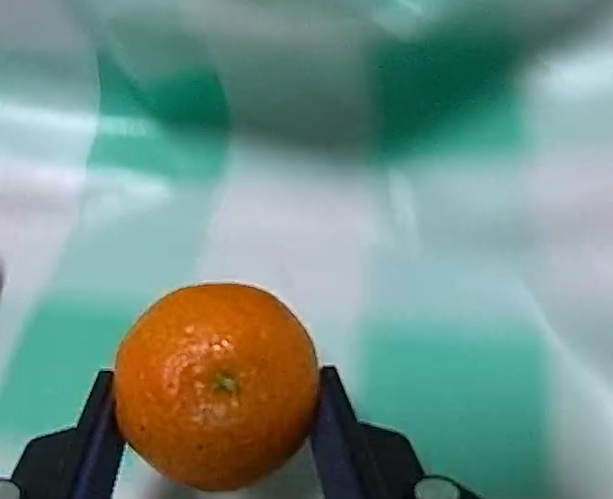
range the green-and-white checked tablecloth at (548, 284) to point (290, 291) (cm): 8.0
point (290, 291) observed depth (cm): 17.9
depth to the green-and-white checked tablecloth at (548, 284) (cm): 16.4
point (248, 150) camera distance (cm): 21.2
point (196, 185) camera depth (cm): 21.1
